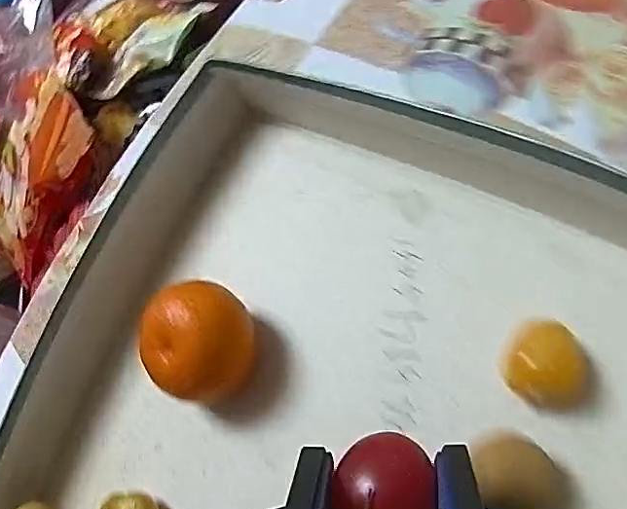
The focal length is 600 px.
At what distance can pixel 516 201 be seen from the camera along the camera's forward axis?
7.16 inches

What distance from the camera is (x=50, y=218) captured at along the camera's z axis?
0.467m

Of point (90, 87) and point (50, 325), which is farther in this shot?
point (90, 87)

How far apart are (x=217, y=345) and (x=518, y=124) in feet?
0.404

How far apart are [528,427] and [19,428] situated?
18.3cm

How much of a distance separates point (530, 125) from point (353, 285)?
0.082 meters

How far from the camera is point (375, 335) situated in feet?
0.603

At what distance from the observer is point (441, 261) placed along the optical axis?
0.184 meters

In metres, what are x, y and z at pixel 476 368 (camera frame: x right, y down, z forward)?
(0.047, 0.033, 0.167)

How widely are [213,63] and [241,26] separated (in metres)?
0.069

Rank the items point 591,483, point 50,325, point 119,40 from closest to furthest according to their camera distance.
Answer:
point 591,483
point 50,325
point 119,40

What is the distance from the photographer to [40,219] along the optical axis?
0.466 m

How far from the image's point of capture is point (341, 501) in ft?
0.357

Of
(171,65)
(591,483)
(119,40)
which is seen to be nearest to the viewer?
(591,483)

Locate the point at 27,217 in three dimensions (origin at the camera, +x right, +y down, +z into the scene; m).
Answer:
(-0.243, -0.036, 0.467)

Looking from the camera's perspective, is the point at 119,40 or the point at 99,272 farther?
the point at 119,40

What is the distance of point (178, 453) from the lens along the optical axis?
7.82 inches

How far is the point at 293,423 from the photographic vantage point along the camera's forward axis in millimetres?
184

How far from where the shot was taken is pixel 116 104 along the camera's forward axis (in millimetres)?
480

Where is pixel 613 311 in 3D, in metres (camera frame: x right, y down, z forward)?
(0.086, 0.015, 0.157)

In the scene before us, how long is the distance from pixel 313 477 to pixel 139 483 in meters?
0.123

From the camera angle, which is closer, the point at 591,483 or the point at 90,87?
the point at 591,483
